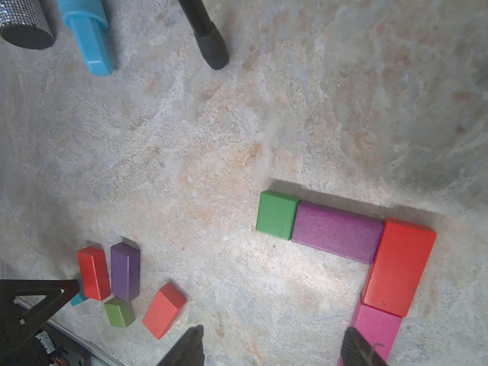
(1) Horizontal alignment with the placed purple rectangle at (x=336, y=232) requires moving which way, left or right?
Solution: Right.
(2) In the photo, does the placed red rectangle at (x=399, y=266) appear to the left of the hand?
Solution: No.
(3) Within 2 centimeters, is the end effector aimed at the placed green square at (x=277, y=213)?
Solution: Yes.
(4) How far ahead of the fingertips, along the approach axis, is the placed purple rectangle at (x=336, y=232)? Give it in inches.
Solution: 3.0 inches.
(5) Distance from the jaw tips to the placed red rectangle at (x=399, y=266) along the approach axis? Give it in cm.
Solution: 5.7 centimeters.
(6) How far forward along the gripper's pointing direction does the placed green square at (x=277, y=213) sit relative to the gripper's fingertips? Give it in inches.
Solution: 3.6 inches.
